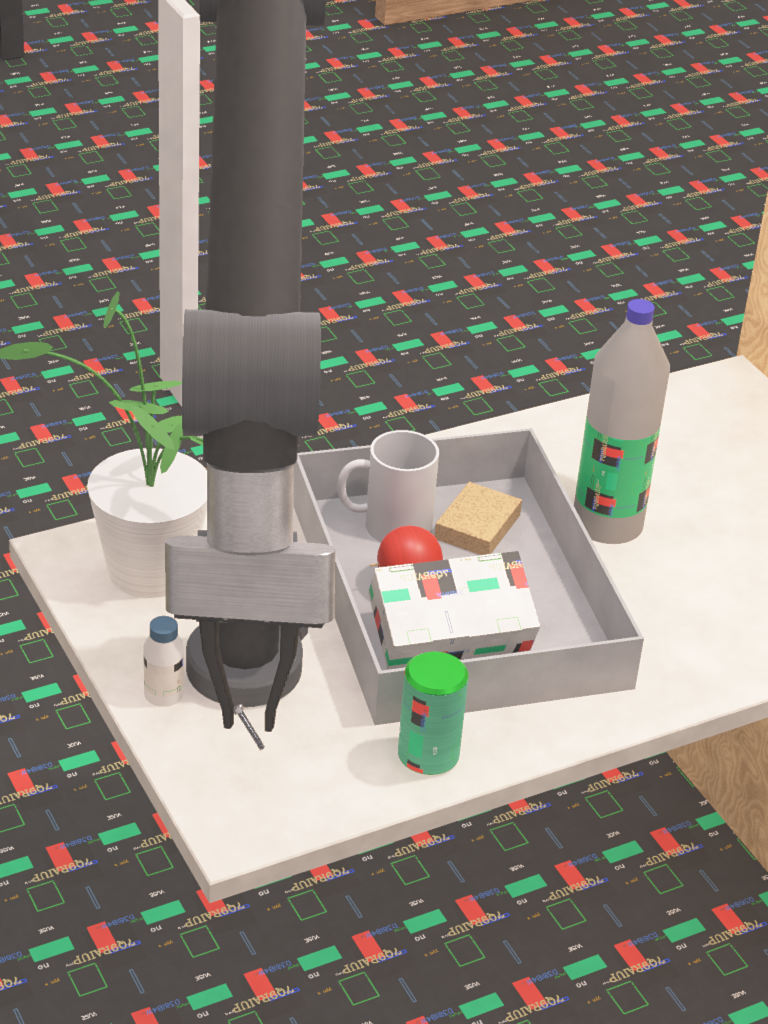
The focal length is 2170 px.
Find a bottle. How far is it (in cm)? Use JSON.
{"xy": [163, 663], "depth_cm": 231.3}
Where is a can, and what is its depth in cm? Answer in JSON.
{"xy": [432, 712], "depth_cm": 223.2}
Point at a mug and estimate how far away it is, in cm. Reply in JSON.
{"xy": [396, 483], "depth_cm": 253.4}
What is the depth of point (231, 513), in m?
1.711
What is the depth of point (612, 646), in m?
2.367
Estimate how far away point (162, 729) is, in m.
2.323
